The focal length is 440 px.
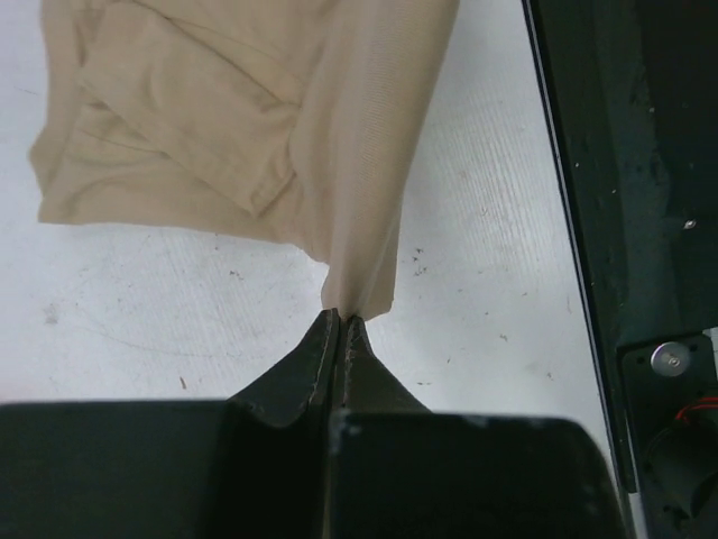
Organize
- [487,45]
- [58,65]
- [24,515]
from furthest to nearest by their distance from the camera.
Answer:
[58,65] → [487,45] → [24,515]

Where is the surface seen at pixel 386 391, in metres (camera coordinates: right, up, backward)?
(0.006, -0.022, -0.083)

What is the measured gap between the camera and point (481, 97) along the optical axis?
325 mm

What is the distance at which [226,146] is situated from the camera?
334mm

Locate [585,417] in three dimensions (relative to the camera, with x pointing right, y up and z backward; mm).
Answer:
(195, -121, -373)

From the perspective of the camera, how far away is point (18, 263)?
37.9 cm

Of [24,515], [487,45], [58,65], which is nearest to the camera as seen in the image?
[24,515]

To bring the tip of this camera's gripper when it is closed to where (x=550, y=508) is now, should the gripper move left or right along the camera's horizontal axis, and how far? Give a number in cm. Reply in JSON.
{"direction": "right", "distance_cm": 1.8}

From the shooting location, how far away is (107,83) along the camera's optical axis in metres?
0.324

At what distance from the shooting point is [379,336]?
0.369 m

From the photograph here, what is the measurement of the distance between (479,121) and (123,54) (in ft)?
0.884

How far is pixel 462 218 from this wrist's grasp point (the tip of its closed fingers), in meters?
0.222

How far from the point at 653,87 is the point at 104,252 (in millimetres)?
447

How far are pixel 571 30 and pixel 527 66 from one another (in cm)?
3.7

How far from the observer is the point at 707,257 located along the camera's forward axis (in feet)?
1.101

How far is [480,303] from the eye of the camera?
358 mm

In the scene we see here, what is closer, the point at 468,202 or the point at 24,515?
the point at 24,515

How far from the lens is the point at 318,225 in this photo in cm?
33.2

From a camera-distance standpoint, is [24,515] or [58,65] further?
[58,65]

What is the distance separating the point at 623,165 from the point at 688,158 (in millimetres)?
46

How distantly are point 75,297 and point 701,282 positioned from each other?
0.516m

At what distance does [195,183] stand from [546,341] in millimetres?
309

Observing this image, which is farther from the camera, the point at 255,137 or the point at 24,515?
the point at 255,137

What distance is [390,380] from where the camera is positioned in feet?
0.298

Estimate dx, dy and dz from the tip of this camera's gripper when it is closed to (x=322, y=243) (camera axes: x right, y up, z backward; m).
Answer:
(-0.021, 0.041, -0.190)

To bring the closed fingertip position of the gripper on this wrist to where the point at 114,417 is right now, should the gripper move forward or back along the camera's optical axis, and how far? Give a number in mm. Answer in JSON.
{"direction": "back", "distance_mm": 117}

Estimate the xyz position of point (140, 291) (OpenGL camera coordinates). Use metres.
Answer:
(-0.185, -0.014, -0.376)
